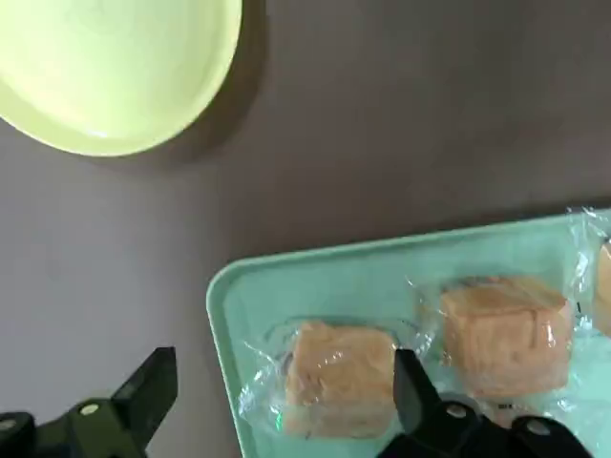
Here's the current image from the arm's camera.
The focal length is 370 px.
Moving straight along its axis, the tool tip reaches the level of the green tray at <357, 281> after 12.5 centimeters.
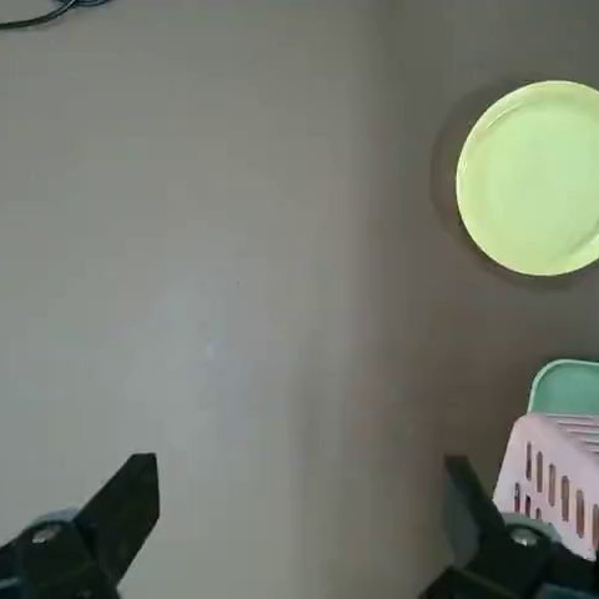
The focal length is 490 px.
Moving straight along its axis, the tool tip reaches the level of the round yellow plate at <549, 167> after 35.4 centimeters.
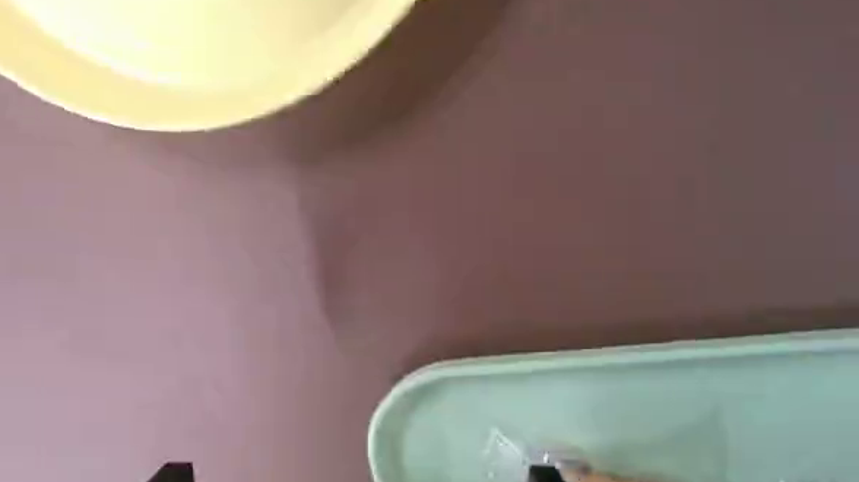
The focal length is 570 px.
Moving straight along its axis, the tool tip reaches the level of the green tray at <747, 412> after 3.0 centimeters.
